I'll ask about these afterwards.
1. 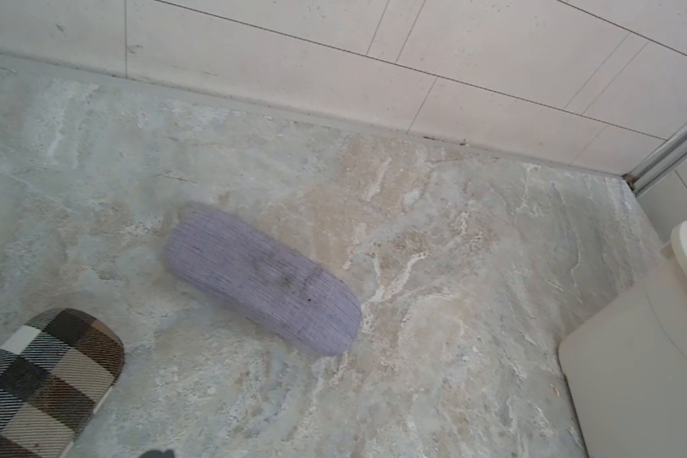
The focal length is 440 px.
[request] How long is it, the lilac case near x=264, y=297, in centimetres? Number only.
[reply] 15.9
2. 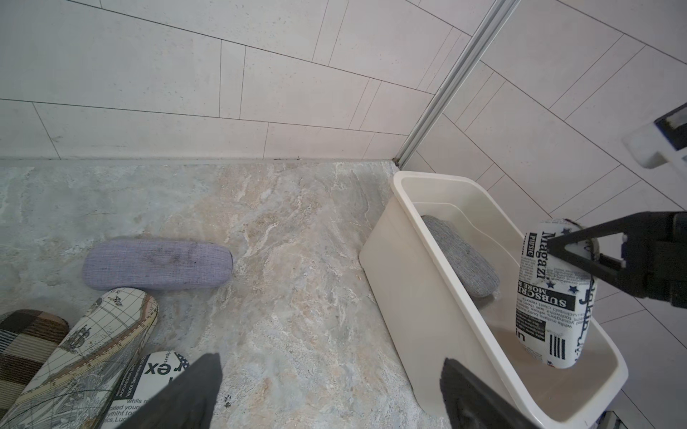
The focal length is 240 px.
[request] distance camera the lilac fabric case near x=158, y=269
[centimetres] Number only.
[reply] 29.0
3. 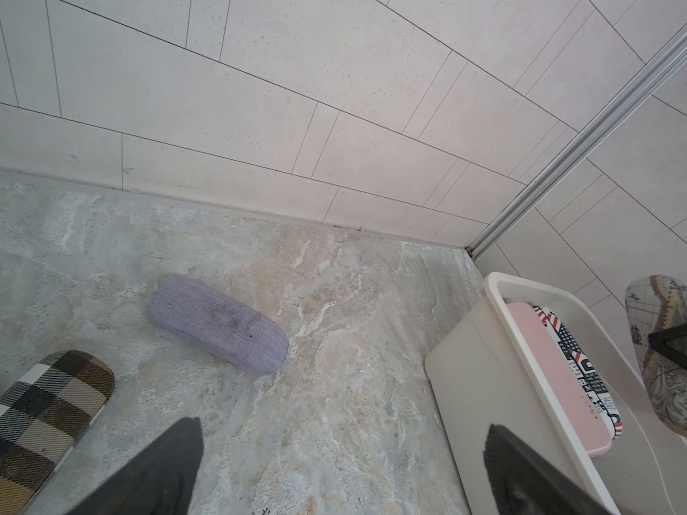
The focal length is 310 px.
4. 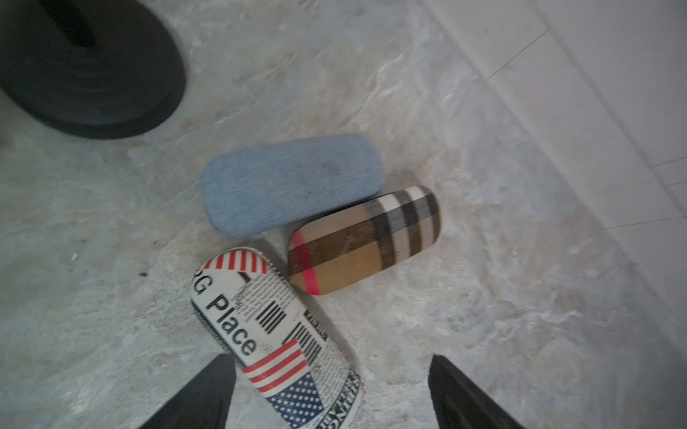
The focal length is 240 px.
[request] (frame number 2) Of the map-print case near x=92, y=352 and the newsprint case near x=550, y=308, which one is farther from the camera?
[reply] newsprint case
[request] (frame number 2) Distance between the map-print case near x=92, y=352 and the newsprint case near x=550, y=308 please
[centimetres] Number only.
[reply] 48.1
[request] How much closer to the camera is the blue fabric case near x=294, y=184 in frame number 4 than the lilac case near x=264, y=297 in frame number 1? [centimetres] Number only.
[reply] 13.6
